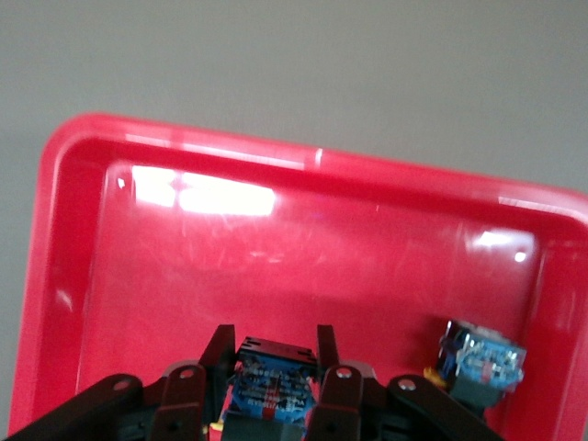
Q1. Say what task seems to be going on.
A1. A gripper seems to be picking up or placing a small blue item in a tray.

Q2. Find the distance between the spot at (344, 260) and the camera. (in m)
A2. Around 0.226 m.

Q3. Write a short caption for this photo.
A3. Robot gripper over a red tray

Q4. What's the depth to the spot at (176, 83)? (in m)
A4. The spot at (176, 83) sits about 0.231 m away.

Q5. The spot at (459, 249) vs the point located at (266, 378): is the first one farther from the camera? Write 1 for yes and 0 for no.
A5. 1

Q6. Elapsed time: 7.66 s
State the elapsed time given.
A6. The elapsed time is 7.66 s.

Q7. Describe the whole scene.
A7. A shiny red plastic tray sits on a plain grey surface, with bright light reflecting off it. Black gripper parts reach in from the bottom edge, with a small blue and dark object between the fingers. A similar-looking object is at the right, over the tray.

